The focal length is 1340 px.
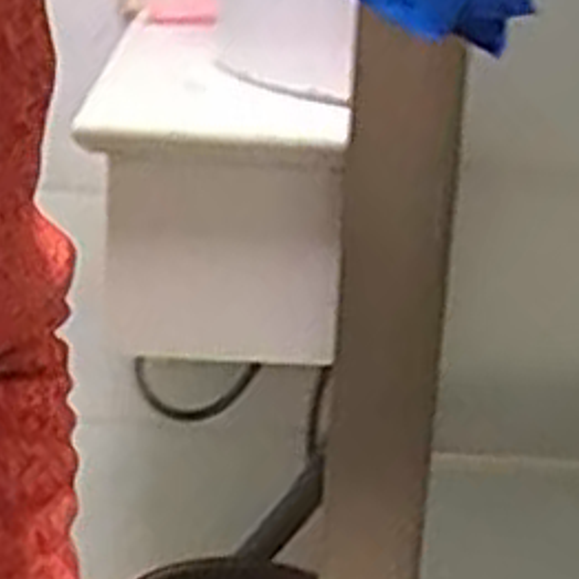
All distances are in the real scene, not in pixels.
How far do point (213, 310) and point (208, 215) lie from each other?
68mm

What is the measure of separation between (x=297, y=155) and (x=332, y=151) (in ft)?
0.091

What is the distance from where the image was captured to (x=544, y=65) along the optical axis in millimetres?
1183

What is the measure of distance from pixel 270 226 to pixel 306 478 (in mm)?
500

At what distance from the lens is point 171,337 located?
37.50 inches

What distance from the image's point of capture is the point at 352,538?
3.433 ft

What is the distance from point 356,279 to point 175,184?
0.501 feet

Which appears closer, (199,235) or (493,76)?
(199,235)

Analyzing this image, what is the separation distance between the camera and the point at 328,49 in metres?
0.998

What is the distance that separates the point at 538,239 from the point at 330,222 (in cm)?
34.1

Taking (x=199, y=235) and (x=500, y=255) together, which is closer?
(x=199, y=235)

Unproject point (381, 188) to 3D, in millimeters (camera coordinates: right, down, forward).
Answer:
(64, -70, 932)

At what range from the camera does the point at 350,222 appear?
96.3cm

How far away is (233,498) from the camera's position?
141.3 centimetres

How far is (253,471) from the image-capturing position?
1426 mm

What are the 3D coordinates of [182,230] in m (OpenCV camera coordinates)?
(-0.075, -0.041, 0.938)

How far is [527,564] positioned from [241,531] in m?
0.300

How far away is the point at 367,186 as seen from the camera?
940 mm

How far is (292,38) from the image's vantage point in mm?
1031

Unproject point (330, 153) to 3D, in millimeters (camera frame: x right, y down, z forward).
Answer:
(29, -96, 953)
